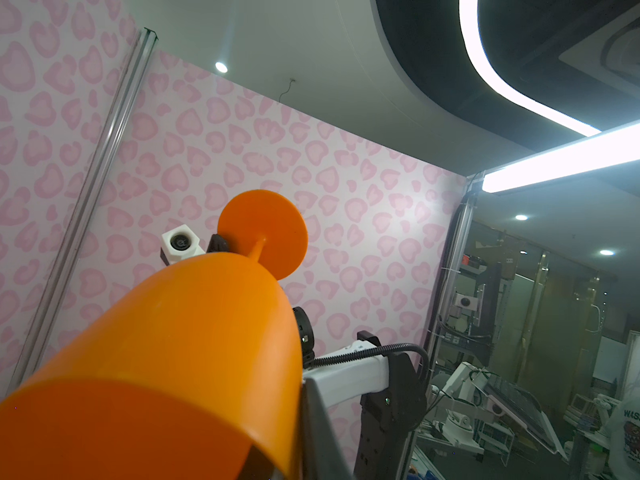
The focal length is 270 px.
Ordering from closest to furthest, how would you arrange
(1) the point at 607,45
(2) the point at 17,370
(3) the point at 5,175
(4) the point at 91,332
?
(4) the point at 91,332, (3) the point at 5,175, (2) the point at 17,370, (1) the point at 607,45

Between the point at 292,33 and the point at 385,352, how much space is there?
221.6 cm

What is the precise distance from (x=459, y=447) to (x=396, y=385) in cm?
117.5

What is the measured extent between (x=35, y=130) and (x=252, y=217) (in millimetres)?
578

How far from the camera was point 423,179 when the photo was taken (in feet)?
2.909

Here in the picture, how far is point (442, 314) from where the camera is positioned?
839 mm

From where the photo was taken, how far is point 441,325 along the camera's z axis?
2.730ft

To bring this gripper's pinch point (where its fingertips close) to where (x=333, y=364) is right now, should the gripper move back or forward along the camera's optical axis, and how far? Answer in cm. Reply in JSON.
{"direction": "forward", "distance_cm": 29.3}

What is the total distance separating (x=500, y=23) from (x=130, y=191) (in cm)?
225.1

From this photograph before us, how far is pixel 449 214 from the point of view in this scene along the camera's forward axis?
2.939 feet

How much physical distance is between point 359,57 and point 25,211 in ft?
7.059

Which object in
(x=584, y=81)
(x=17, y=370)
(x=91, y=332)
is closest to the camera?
(x=91, y=332)

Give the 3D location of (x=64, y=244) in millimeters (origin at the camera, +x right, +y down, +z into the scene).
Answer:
(-637, 11, 604)

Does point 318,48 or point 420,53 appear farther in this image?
point 420,53

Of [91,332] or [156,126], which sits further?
[156,126]

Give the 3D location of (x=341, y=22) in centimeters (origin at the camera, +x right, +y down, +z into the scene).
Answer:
(13.0, -134.0, 179.2)

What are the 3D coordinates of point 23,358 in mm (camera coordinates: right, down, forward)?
(-714, 267, 573)

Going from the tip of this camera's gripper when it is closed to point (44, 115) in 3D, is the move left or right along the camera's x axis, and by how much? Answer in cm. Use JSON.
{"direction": "left", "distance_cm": 52.9}

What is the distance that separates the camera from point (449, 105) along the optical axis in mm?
2406

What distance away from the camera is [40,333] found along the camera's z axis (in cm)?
58.8

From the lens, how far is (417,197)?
881 millimetres

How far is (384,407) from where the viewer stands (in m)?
0.420

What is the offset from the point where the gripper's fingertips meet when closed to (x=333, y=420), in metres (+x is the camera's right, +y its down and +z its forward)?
(0.046, 0.437, 0.692)

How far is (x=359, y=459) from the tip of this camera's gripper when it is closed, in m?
0.469

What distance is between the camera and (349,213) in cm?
83.3

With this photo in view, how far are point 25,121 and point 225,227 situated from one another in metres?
0.548

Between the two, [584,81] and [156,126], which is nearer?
[156,126]
